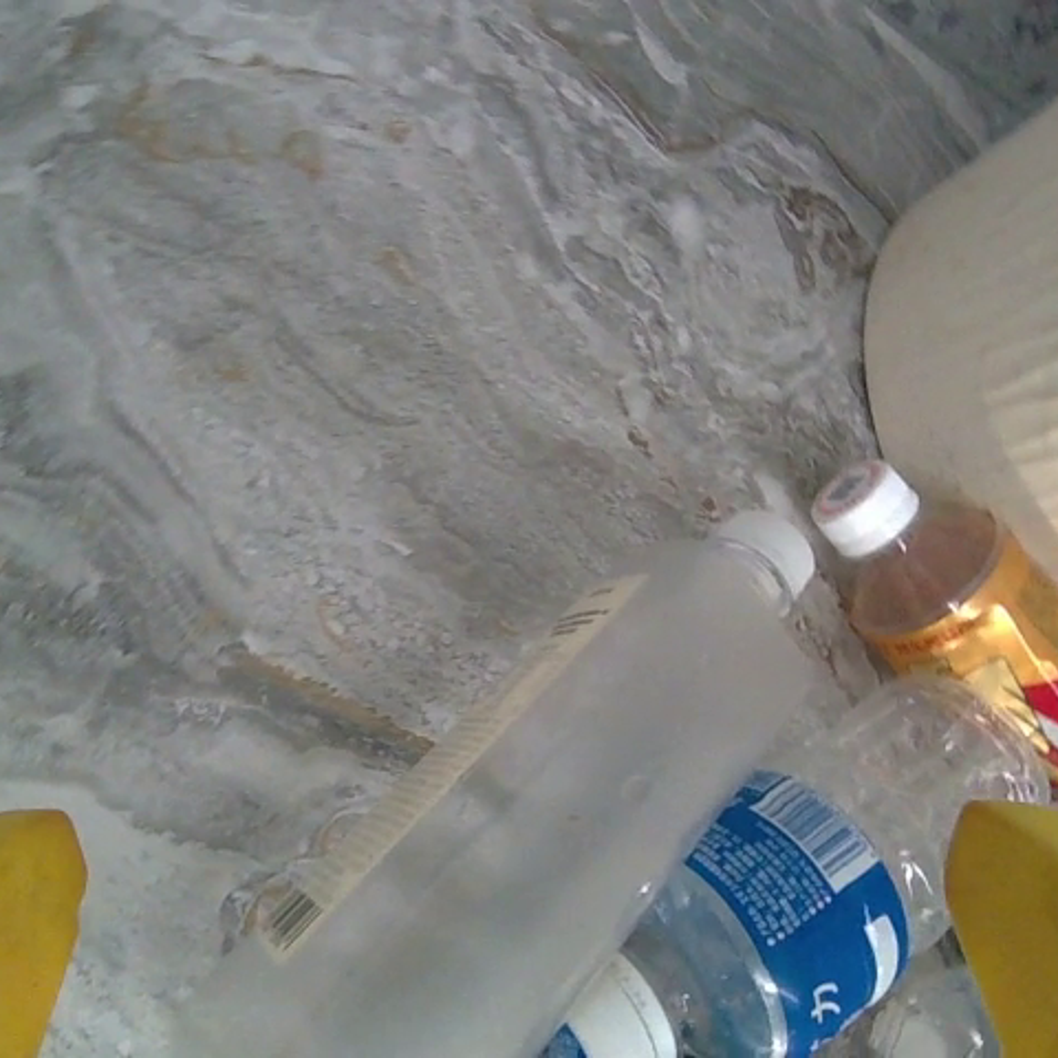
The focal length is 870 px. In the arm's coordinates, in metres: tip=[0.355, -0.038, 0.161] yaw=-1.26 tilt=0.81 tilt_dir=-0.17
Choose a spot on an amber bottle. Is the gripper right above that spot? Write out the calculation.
Amber bottle: pixel (962, 629)
Going straight down, the gripper lands at: (265, 798)
Offset right in the image: about 0.201 m
Offset up in the image: about 0.048 m
Image right, in the arm's axes = (cos(yaw), sin(yaw)) = (cos(-1.26), sin(-1.26)) = (0.306, -0.952)
Image up, in the arm's axes = (-sin(yaw), cos(yaw)) = (0.952, 0.306)
Move = offset right * image right + offset up * image up = 0.201 * (0.306, -0.952) + 0.048 * (0.952, 0.306) = (0.107, -0.177) m
New position = tip + move = (0.355, -0.038) + (0.107, -0.177) = (0.462, -0.215) m
Length of the move = sqrt(0.107^2 + (-0.177)^2) = 0.207 m
Lined up (within 0.02 m)? 0.207 >= 0.02, so no
